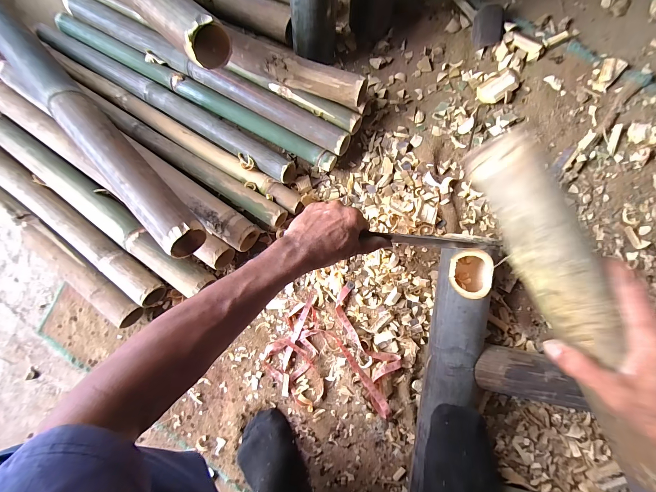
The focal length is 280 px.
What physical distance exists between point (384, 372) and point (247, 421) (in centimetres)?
27.5

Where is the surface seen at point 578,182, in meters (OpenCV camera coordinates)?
(0.402, -0.102, 0.442)

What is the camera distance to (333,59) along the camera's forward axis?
50.2 cm

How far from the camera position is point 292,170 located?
49.6 centimetres

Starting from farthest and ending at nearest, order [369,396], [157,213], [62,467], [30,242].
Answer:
[30,242]
[369,396]
[157,213]
[62,467]

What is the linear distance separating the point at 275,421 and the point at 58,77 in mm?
723

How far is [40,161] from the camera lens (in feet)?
1.76

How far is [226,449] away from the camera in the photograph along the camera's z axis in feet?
1.71

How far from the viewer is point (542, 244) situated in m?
0.26

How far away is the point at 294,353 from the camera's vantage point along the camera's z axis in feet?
1.65

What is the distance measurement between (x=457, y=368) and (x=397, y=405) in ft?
0.48

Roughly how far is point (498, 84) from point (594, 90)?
14.6 centimetres

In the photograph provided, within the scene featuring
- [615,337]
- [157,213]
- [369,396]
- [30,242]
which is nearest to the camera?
[615,337]

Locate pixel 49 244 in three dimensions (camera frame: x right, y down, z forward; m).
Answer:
(-0.541, -0.003, 0.536)

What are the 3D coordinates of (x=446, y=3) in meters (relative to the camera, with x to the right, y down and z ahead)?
(0.205, -0.419, 0.476)

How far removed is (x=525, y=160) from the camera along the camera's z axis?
0.837ft

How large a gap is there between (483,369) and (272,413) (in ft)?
1.18

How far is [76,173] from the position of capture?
1.748 ft

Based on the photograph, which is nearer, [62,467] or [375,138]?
[62,467]

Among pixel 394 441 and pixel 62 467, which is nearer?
pixel 62 467

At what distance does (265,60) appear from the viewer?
0.44 m

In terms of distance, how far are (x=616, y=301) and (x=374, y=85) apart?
455mm

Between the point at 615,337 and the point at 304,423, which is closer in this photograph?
the point at 615,337
